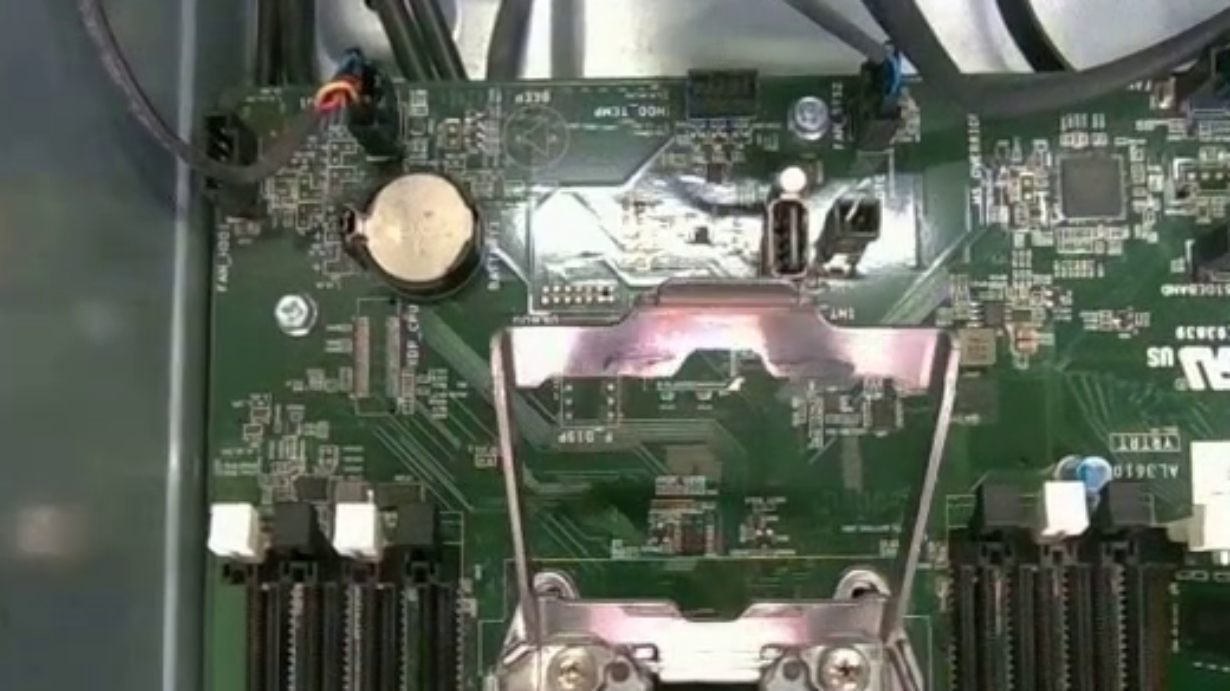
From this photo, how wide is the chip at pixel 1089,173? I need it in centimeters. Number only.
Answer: 1.2
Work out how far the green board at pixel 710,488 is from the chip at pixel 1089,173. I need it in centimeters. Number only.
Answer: 9.1
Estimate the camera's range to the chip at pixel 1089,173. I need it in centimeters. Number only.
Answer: 17.1
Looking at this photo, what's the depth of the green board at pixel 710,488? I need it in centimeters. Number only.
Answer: 16.8
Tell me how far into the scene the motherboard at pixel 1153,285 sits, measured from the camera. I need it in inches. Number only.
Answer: 6.7
